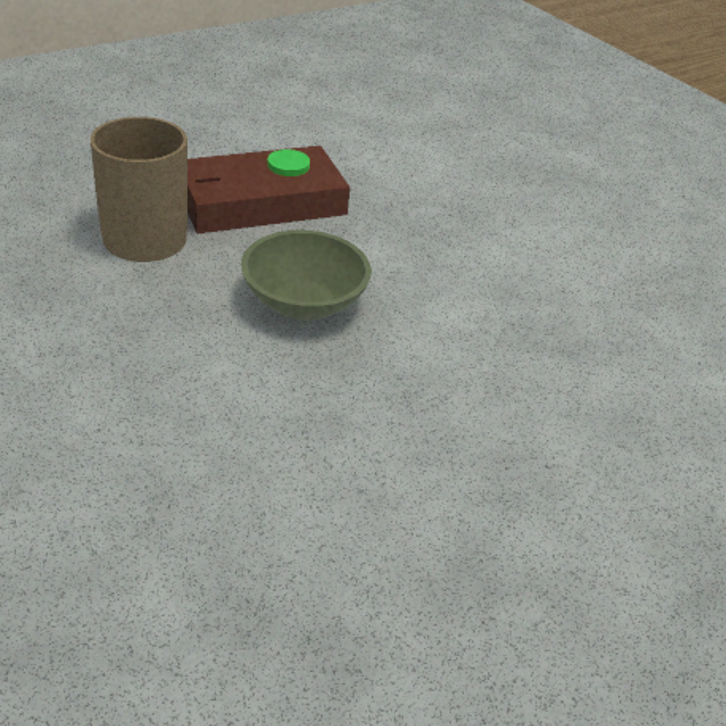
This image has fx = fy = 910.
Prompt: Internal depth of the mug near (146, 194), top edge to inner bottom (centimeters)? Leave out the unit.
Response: 8.9

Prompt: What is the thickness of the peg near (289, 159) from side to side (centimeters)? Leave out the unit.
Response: 3.8

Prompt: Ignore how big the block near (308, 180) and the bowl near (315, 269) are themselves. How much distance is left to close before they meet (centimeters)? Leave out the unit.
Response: 6.2

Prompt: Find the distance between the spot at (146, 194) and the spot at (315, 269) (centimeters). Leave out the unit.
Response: 14.4

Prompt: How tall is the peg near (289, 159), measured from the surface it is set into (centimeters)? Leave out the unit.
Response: 0.6

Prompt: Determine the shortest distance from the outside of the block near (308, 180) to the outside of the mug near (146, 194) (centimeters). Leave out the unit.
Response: 0.8

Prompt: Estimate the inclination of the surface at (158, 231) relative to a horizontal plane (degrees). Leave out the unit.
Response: 88

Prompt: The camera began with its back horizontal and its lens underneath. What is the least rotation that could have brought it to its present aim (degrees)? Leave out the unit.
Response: 49

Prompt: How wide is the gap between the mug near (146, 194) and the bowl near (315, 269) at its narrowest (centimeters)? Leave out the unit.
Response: 6.8

